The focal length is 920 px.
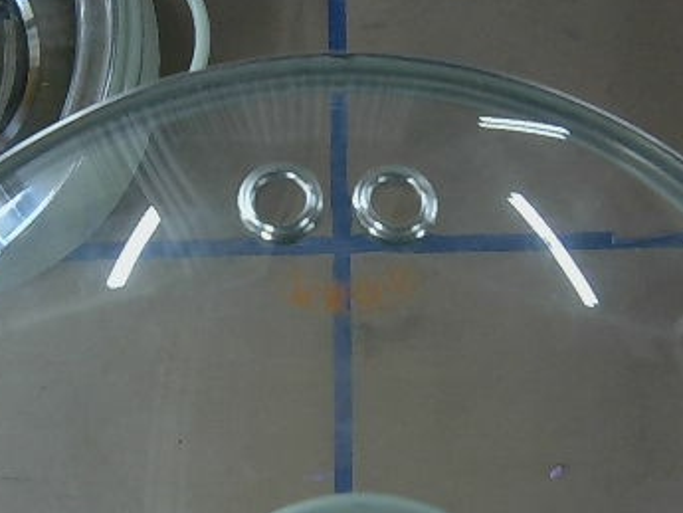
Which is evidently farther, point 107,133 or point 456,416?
point 456,416

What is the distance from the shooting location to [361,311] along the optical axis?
0.470 metres

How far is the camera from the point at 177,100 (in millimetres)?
188

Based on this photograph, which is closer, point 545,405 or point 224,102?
point 224,102

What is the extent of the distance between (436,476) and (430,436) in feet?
0.079

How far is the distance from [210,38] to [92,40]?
13.1 cm

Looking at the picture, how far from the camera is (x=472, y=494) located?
0.513 m

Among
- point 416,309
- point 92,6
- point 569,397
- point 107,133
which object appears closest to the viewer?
point 107,133

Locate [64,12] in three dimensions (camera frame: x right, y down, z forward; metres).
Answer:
(-0.136, -0.119, 0.446)

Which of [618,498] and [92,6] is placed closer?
[92,6]

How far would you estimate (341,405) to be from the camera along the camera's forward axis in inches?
19.04

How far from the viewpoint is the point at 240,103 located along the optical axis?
19.3cm

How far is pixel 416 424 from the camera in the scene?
50.3 centimetres

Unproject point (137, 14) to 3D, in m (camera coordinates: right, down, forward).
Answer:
(-0.088, -0.104, 0.393)

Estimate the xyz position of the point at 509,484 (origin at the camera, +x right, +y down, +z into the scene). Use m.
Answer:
(0.094, 0.128, 0.514)

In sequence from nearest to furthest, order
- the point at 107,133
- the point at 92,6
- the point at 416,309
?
the point at 107,133 → the point at 92,6 → the point at 416,309

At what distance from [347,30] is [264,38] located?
0.148 ft

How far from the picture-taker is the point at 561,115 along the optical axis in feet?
0.642

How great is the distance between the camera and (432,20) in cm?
50.3

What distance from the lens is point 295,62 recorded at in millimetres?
189

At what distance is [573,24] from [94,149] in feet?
1.236

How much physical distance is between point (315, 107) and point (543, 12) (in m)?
0.345

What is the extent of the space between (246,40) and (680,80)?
0.238 meters
